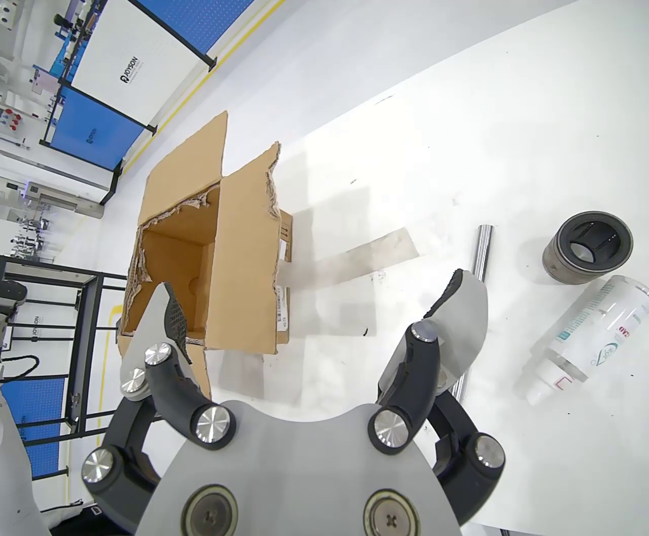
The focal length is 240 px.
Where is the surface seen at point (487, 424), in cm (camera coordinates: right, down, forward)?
(19.1, 17.2, 24.2)

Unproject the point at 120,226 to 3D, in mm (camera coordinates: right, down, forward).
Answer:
(-2573, -502, 3341)

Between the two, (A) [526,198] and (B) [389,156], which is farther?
(B) [389,156]

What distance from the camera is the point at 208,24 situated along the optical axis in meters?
2.27

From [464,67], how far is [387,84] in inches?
43.02

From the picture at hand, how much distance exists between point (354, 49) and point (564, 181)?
1.67m

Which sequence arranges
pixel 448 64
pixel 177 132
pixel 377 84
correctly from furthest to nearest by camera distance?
pixel 177 132 → pixel 377 84 → pixel 448 64

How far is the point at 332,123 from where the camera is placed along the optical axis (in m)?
0.47

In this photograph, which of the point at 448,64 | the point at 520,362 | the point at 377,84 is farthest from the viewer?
the point at 377,84

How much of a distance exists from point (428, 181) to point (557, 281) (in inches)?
7.46

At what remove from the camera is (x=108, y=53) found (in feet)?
7.81

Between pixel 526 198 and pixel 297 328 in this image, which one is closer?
pixel 526 198

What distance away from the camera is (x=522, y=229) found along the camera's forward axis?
0.26m

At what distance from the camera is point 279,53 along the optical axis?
1.89m

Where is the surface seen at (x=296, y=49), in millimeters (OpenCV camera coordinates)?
(-84, -1605, 1760)

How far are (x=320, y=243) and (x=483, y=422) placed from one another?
32.2 centimetres

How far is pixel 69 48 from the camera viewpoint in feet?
7.83

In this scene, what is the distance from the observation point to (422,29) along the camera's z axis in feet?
3.73

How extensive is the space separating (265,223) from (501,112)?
1.095 ft

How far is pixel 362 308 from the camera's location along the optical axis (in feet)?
1.17

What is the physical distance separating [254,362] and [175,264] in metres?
0.29

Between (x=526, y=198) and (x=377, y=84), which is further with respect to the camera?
(x=377, y=84)

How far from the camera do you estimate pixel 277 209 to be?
0.856 feet
